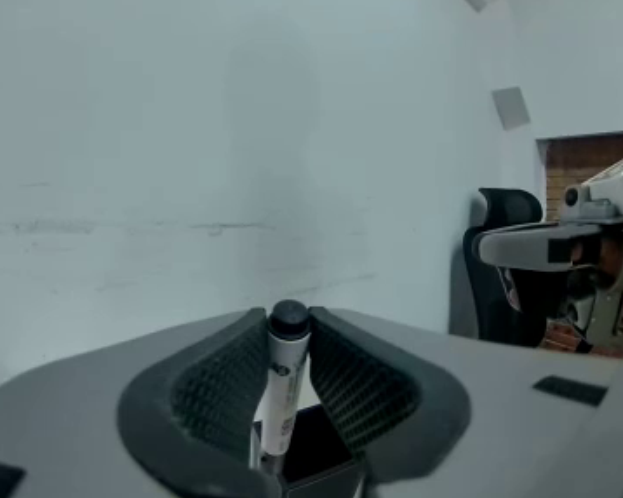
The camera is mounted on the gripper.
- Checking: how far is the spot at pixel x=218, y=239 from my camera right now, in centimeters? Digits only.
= 46.1
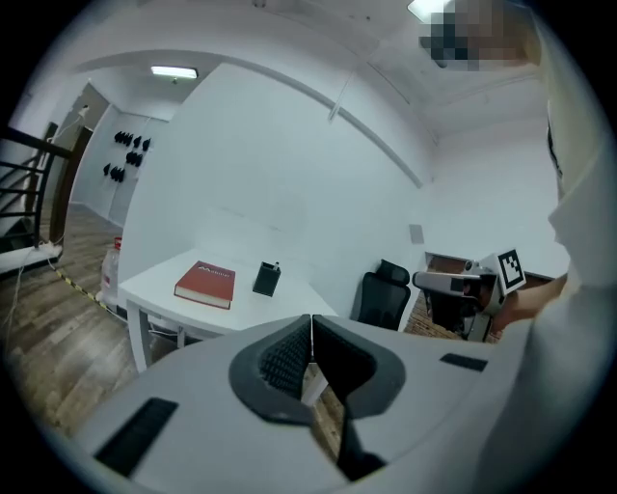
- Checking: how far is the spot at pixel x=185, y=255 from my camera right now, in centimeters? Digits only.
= 57.7
